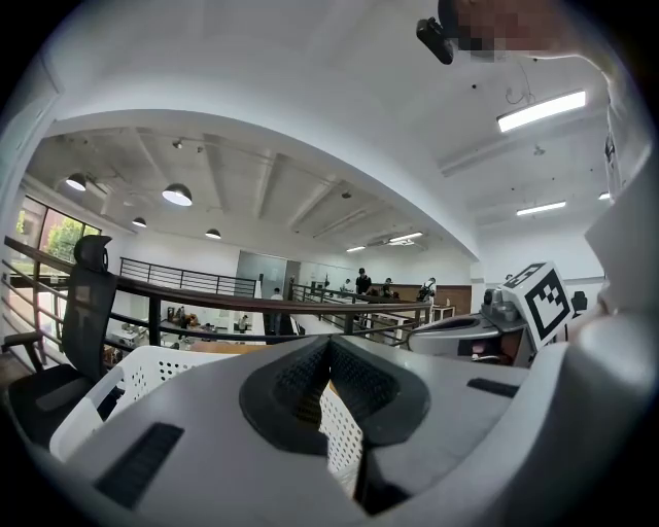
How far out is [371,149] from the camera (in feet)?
4.760

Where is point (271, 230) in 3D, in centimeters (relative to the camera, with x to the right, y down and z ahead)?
(-232.6, -129.0, 614.9)

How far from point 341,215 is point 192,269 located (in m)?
5.831

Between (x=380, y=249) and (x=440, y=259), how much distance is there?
235.0cm

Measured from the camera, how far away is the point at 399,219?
462.9 cm

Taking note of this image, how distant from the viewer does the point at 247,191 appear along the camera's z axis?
14.120 ft

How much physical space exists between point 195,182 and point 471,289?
28.871 ft

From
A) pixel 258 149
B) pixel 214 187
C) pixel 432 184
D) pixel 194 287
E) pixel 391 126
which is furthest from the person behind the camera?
pixel 194 287

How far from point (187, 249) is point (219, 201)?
231.1 centimetres

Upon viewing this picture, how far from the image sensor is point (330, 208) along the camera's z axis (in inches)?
182.37

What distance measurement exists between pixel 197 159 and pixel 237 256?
3845 millimetres

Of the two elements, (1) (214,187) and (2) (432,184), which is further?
(1) (214,187)

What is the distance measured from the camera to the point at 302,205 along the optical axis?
4846 millimetres

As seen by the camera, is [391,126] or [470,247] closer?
[391,126]

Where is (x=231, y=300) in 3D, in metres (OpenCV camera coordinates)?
(-0.532, 0.215, 0.766)

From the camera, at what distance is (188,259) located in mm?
4711

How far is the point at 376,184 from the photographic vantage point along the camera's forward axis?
1.432 meters

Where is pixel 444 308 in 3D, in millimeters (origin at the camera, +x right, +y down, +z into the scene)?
(3379, 1369, 3801)

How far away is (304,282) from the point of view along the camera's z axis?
19.923 feet

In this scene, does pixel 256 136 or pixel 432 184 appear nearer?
pixel 256 136

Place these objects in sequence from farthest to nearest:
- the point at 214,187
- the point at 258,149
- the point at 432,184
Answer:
1. the point at 214,187
2. the point at 258,149
3. the point at 432,184

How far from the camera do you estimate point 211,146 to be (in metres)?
2.393

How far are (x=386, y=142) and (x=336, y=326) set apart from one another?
12.072 ft
